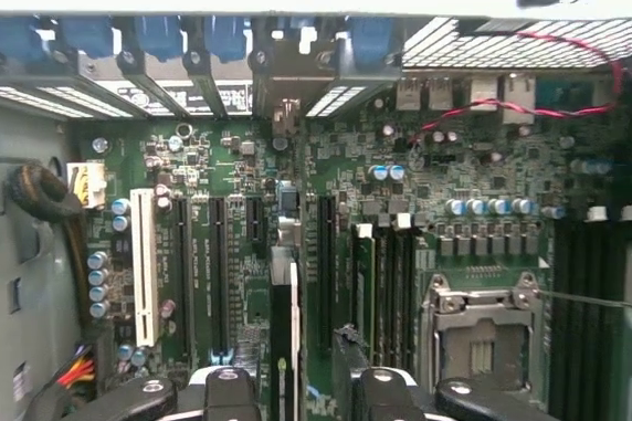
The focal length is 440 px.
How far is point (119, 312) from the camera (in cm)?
24.8
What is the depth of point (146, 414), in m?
0.088
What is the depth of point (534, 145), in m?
0.256
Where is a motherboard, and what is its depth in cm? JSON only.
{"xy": [414, 233], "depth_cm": 24.3}
